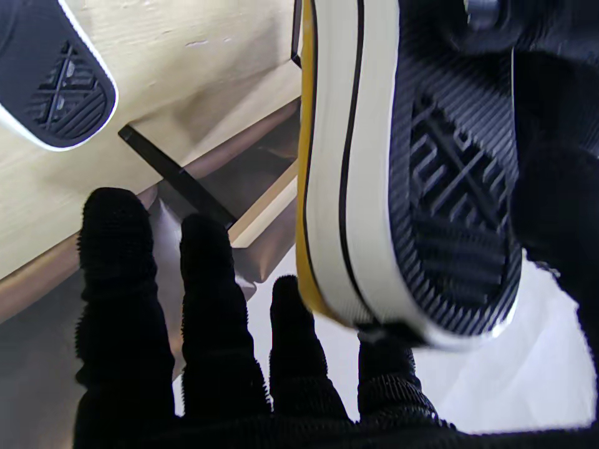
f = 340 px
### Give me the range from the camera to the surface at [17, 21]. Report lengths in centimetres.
About 13.6cm.

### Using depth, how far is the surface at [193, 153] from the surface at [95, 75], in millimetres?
Straight line: 345mm.

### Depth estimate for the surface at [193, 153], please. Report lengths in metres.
It's about 0.529m away.

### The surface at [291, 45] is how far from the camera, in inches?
I'd estimate 21.5in.

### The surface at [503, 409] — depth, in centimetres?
It's roughly 52.5cm from the lens.

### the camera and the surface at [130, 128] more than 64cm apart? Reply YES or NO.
NO.

